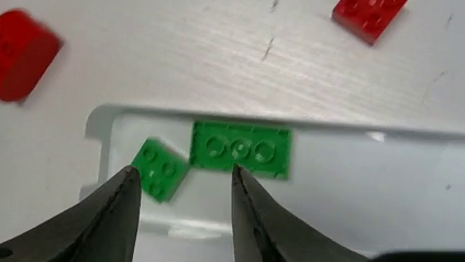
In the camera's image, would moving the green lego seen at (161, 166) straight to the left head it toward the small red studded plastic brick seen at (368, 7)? No
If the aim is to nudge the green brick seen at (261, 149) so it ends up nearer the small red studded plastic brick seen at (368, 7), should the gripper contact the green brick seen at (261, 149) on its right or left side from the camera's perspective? Left
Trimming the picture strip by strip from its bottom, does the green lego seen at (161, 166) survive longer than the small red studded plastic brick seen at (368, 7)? No
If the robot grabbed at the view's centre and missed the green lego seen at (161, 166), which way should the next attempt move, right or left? Left
